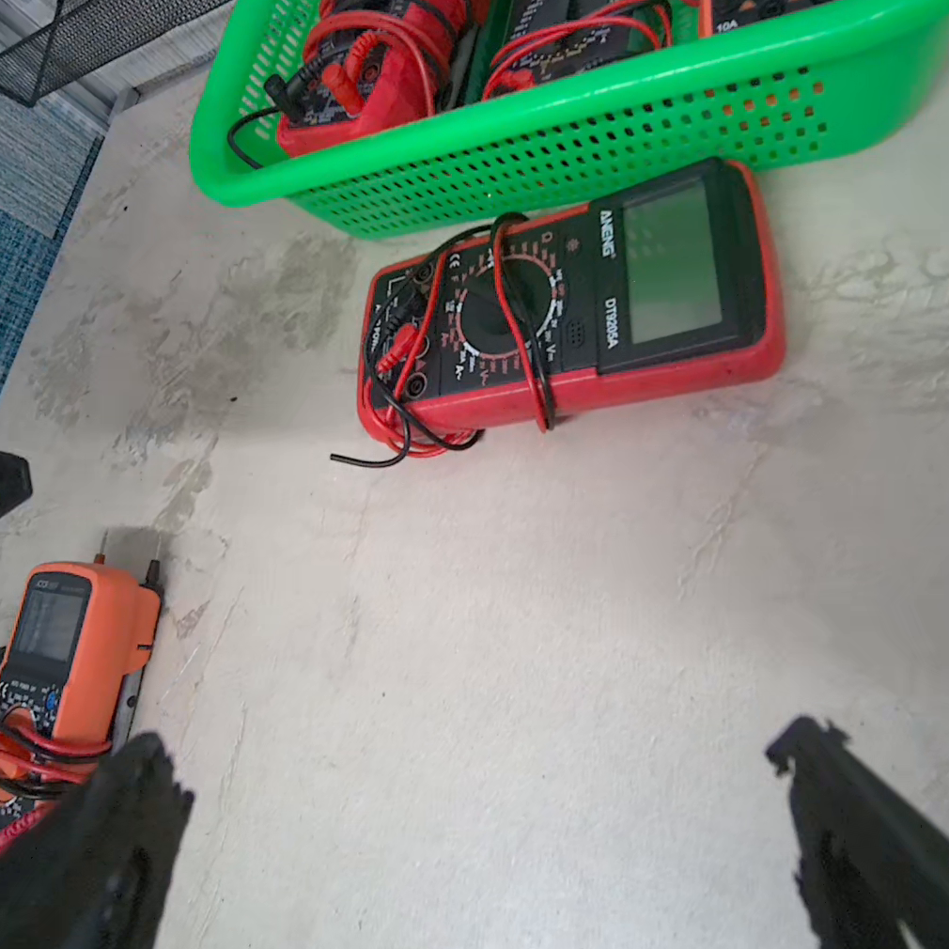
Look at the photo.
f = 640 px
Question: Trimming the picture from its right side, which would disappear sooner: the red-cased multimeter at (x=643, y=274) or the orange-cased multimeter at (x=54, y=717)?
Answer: The red-cased multimeter

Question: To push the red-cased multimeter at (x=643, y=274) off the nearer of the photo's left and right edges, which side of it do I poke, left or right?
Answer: Left

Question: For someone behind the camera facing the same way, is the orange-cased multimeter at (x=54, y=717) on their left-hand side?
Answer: Yes

